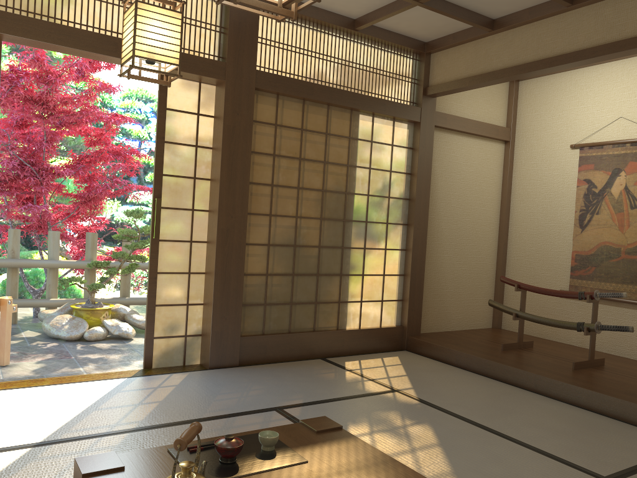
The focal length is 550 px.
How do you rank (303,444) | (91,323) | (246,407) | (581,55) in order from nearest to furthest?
(303,444), (246,407), (581,55), (91,323)

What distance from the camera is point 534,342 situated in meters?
5.53

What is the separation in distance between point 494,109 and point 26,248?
770cm

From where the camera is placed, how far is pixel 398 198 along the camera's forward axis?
211 inches

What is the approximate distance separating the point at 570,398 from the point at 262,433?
2.85 m

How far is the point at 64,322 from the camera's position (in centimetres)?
546

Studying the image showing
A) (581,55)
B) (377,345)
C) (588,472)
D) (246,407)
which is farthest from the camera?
(377,345)

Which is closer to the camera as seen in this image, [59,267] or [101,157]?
[59,267]

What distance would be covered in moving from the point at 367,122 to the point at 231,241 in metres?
1.77

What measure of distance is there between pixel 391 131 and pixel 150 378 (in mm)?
3082

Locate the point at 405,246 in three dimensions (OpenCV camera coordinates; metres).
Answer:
(0.86, 0.07, 5.45)

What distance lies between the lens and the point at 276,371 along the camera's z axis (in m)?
4.31

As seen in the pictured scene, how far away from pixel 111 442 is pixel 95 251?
4019 millimetres

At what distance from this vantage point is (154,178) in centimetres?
416

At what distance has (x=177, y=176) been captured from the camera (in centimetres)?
426

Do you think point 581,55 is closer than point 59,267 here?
Yes

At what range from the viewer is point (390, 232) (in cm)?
534

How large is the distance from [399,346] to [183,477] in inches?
167

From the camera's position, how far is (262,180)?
4.54 meters

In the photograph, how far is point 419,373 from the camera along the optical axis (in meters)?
4.52

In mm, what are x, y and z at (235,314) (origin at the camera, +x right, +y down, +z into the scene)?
(-659, 599, 4375)

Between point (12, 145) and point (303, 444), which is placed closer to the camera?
point (303, 444)

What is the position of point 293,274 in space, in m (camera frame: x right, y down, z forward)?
(-0.22, 0.30, 4.75)
